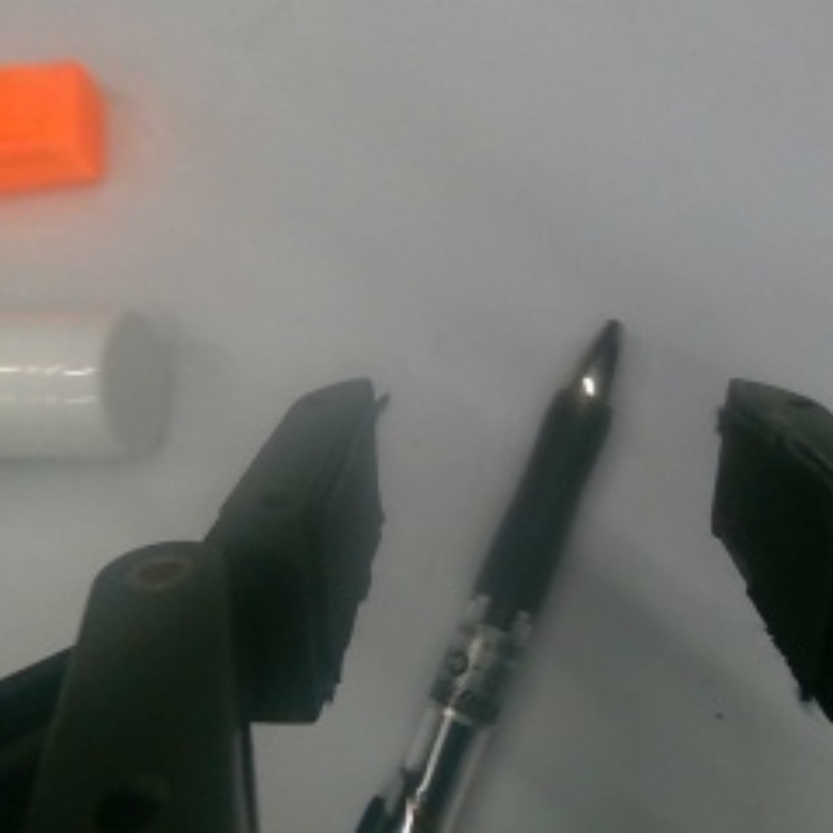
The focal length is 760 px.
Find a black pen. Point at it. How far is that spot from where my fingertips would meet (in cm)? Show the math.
Where the fingertips would meet: pixel (547, 460), depth ≈ 11.2 cm
Black pen: pixel (543, 505), depth ≈ 13.2 cm
Forward = object depth − fingertip depth = 13.2 − 11.2 = 2.0 cm
Right of the fingertips ≈ 0.1 cm
Down from the fingertips ≈ 0.9 cm
Distance = √(forward² + right² + down²) = √(2.0² + 0.1² + 0.9²) = 2.2 cm
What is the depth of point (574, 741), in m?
0.128
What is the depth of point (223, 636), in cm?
6.1
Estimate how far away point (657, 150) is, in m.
0.154
